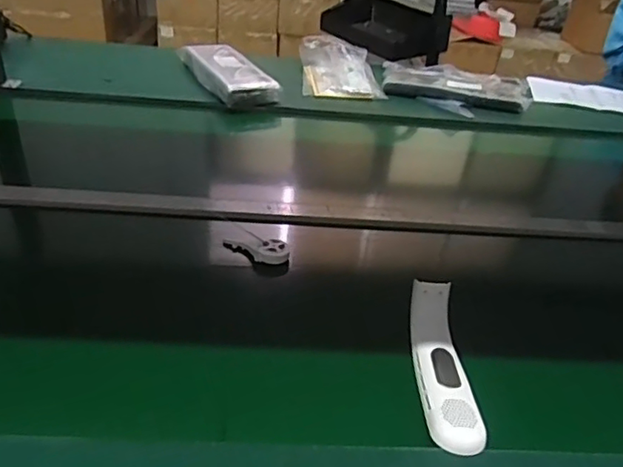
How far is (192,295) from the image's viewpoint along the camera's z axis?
1547 millimetres

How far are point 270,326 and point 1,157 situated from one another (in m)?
0.792

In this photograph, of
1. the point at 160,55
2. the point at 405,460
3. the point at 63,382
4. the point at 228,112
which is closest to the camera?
the point at 405,460

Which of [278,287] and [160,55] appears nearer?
[160,55]

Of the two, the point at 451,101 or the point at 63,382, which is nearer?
the point at 63,382

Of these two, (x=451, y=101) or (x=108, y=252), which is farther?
(x=108, y=252)

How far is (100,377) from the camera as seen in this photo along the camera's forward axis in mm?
665

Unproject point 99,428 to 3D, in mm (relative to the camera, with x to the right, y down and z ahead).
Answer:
(-254, 234, 662)

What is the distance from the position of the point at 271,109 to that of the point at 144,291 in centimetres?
62.6

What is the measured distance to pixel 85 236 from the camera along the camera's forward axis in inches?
55.48

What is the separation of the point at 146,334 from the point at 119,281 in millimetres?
160

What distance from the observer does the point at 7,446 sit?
0.475 meters

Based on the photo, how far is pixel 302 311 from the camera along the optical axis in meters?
1.619

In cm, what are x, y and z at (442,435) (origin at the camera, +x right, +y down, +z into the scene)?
(11.8, 18.3, 50.1)

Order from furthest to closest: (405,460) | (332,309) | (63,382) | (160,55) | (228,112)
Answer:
(332,309) → (160,55) → (228,112) → (63,382) → (405,460)

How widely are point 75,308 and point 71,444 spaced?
1010mm

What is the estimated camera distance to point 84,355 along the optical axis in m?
0.661

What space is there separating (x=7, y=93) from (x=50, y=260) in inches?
16.17

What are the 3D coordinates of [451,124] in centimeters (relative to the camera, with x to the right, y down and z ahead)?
(29.2, -22.3, 122.1)

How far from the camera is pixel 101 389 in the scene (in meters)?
0.665

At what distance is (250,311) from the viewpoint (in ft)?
5.234

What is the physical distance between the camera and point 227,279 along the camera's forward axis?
1.572 metres

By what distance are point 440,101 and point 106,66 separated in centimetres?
72.4
